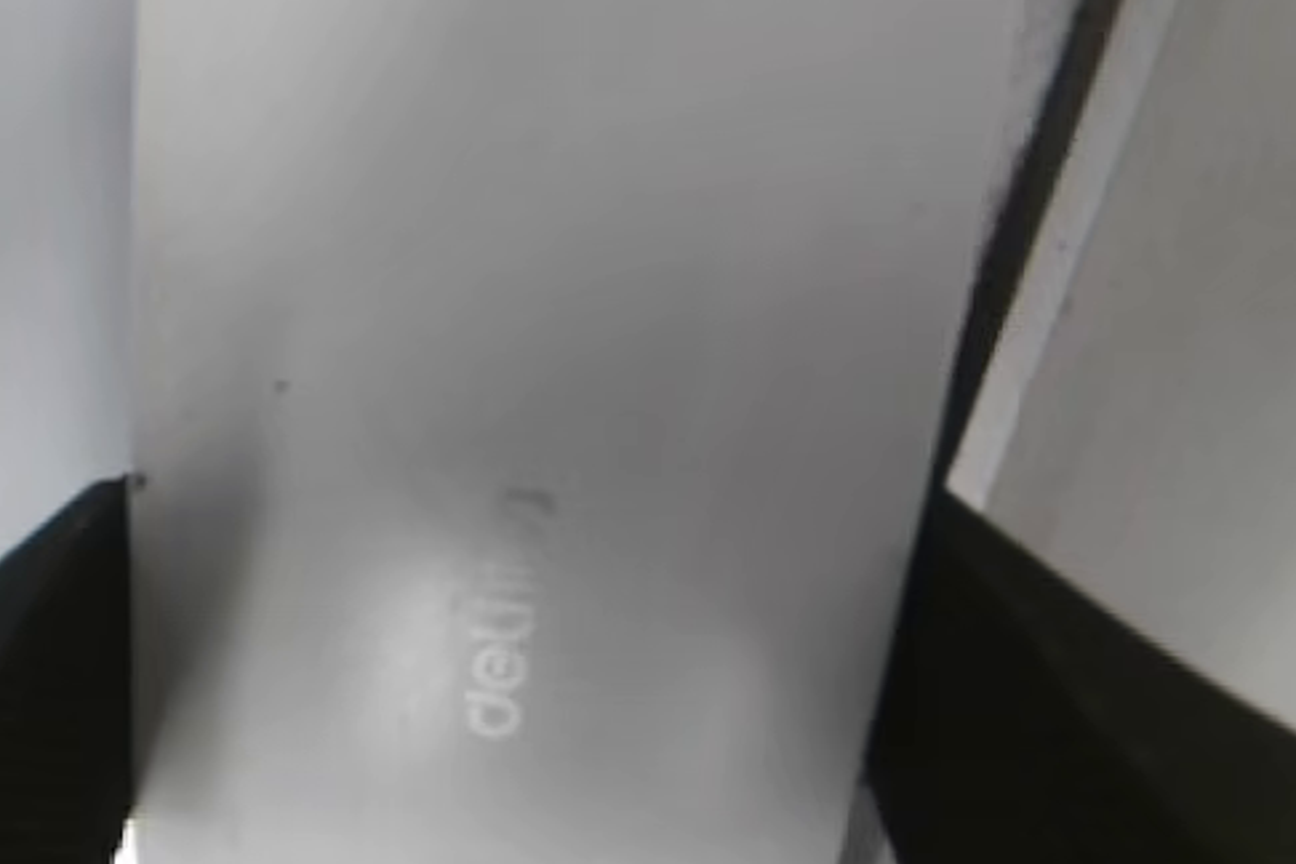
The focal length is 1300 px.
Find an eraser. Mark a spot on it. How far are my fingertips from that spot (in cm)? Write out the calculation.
Where the fingertips would meet: at (500, 562), depth ≈ 12.1 cm
Eraser: at (548, 310), depth ≈ 9.5 cm
Forward = object depth - fingertip depth = 9.5 - 12.1 = -2.6 cm
Right of the fingertips ≈ 0.4 cm
Down from the fingertips ≈ -2.4 cm
Total distance = sqrt(forward^2 + right^2 + down^2) = sqrt((-2.6)^2 + 0.4^2 + (-2.4)^2) = 3.6 cm
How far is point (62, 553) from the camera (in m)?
0.100
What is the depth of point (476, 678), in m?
0.103
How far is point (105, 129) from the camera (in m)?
0.135
